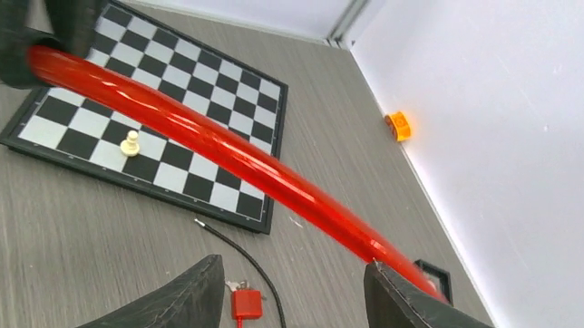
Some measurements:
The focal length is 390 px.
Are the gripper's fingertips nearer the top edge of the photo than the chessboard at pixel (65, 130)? No
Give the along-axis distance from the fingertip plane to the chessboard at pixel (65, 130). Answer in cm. 27.7 centimeters
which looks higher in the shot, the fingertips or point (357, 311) The fingertips
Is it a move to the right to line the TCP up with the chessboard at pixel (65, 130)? No
